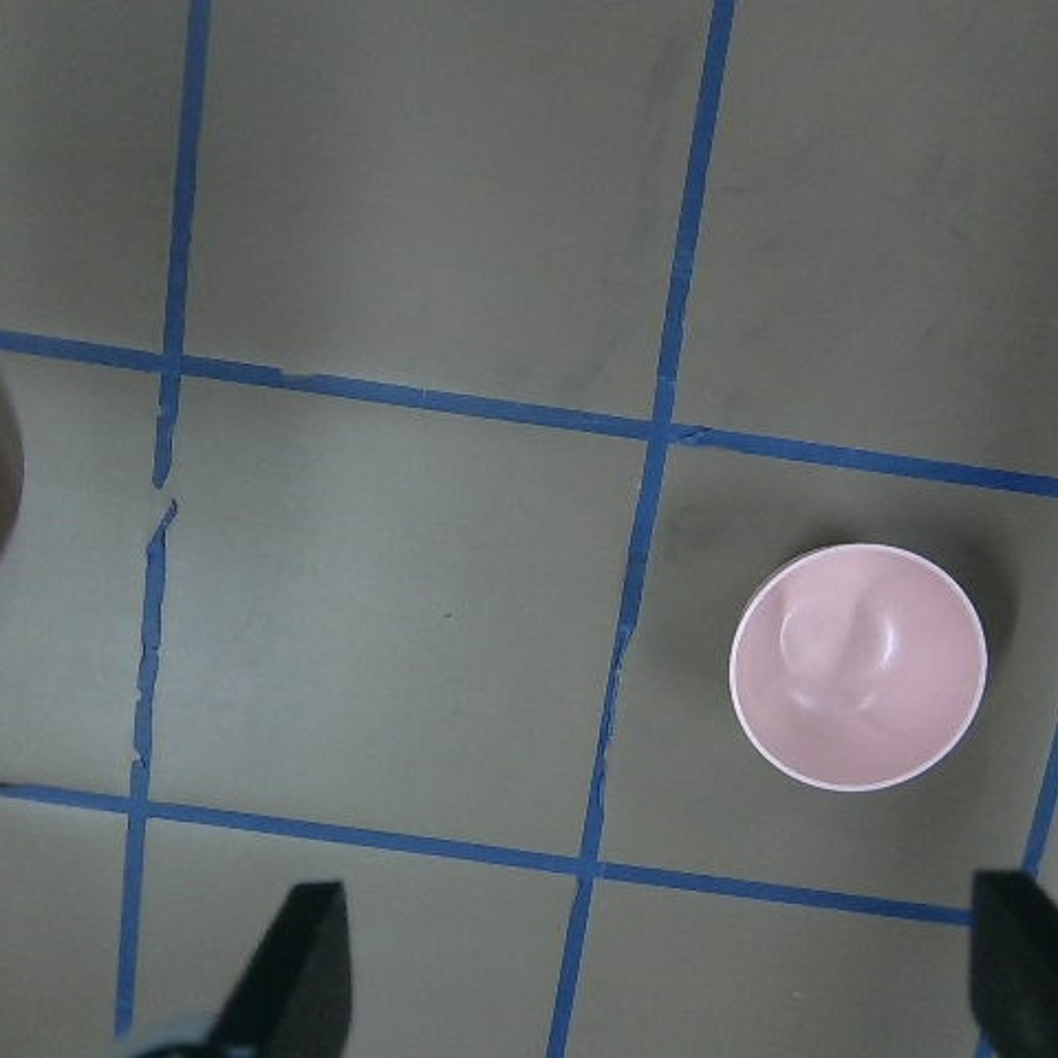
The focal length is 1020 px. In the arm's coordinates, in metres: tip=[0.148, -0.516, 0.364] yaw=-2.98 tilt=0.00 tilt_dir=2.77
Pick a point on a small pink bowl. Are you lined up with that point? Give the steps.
Small pink bowl: pixel (860, 644)
Going straight down, the gripper lands at: (604, 568)
Gap right in the picture ≈ 0.132 m
Gap up in the picture ≈ -0.042 m
Picture right, in the arm's axes = (cos(yaw), sin(yaw)) = (cos(-2.98), sin(-2.98)) = (-0.987, -0.161)
Picture up, in the arm's axes = (-sin(yaw), cos(yaw)) = (0.161, -0.987)
Move = gap right × picture right + gap up × picture up = 0.132 × (-0.987, -0.161) + (-0.042) × (0.161, -0.987) = (-0.137, 0.020) m
Target = tip + move = (0.148, -0.516) + (-0.137, 0.020) = (0.011, -0.496) m
Distance to move = √((-0.137)² + 0.020²) = 0.138 m
Lined up (within 0.02 m)? 0.138 ≥ 0.02, so no
